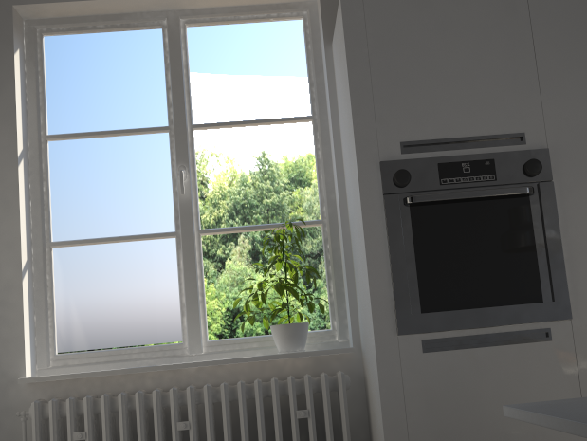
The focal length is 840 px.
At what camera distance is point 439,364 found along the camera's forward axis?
2841 millimetres

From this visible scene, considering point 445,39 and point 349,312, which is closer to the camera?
point 445,39

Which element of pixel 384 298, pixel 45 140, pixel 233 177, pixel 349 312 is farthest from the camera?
pixel 233 177

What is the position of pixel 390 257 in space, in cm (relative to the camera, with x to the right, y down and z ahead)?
(33, 13, 289)

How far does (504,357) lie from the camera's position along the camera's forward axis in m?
2.85

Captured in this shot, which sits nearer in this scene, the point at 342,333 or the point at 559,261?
the point at 559,261

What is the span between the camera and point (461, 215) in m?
2.93

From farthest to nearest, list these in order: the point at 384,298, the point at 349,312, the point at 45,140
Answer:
the point at 45,140 → the point at 349,312 → the point at 384,298

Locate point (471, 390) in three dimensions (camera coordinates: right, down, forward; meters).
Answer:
(0.61, 0.58, 2.83)

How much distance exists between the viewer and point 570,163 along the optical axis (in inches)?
117

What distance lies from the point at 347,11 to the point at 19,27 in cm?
149

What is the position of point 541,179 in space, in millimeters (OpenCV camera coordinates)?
(875, -144, 2937)

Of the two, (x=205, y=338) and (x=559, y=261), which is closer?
(x=559, y=261)

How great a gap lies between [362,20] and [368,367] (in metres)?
1.28

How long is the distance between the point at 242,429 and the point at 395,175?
1111 millimetres

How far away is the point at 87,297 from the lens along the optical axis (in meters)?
3.56

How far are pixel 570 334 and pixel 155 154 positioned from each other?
188 centimetres

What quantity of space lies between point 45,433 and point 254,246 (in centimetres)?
900

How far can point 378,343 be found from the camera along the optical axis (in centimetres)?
285

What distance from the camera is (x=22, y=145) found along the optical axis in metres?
3.54

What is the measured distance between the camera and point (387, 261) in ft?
9.50

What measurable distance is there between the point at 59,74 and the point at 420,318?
1.95 meters

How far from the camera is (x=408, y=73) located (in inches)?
118
